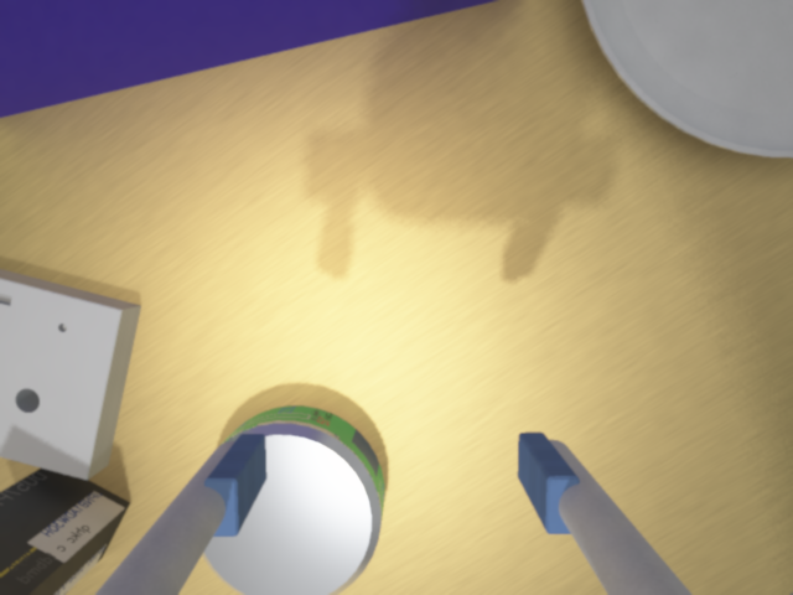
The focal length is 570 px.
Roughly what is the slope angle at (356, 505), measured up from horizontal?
approx. 0°
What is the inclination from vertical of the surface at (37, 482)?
approx. 0°
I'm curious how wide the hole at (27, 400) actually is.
approx. 12 mm
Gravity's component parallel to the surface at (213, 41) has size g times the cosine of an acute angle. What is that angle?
approx. 0°
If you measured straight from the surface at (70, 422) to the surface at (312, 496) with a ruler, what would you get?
approx. 120 mm
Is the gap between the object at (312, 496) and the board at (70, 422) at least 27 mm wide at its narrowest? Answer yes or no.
yes
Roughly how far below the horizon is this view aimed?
approx. 84°
